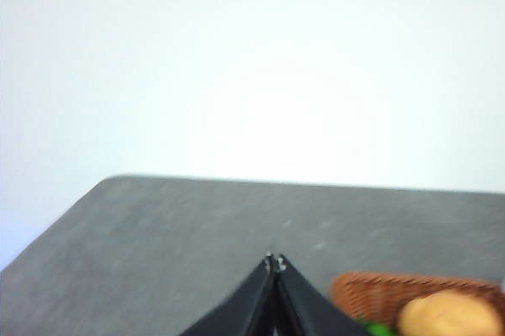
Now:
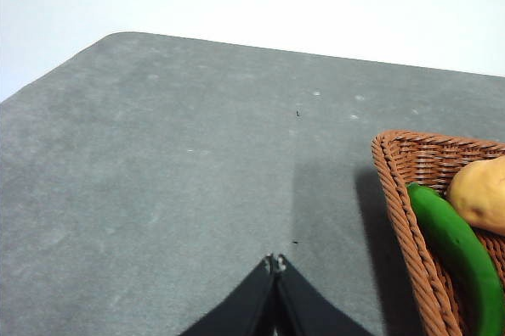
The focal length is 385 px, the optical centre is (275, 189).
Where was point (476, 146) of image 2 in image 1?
[416, 282]
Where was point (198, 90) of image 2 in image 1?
[184, 231]
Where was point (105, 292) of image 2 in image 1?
out of view
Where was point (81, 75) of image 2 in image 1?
[80, 225]
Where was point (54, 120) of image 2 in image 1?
[59, 277]
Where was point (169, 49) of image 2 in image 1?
[157, 189]
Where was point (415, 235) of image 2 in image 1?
out of view
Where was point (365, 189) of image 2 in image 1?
hidden
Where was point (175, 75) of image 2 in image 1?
[163, 217]
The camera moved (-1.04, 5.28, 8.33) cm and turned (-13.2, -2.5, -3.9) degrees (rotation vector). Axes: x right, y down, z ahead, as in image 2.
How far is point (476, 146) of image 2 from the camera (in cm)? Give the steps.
In image 1: (416, 282)
Lens distortion: small
Corrected for the turn = (416, 282) rotated by (13.2, 2.5, 3.9) degrees = (427, 202)
Disparity in y = 202 - 146 = 56 px
Pixels from centre = 202 - 189 = 13 px
Depth = (focal length * move down - pixels from centre * move ahead) / disparity = (385 * 5.28 - 13 * 8.33) / 56 = (2032.8 - 108.29) / 56 = 1924.51 / 56 = 34.4 cm
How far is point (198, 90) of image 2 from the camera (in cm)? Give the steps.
In image 1: (184, 231)
Lens distortion: small
Corrected for the turn = (184, 231) rotated by (13.2, 2.5, 3.9) degrees = (202, 136)
Disparity in y = 136 - 90 = 46 px
Pixels from centre = 136 - 189 = -53 px
Depth = (focal length * move down - pixels from centre * move ahead) / disparity = (385 * 5.28 - (-53) * 8.33) / 46 = (2032.8 - (-441.49)) / 46 = 2474.29 / 46 = 53.8 cm
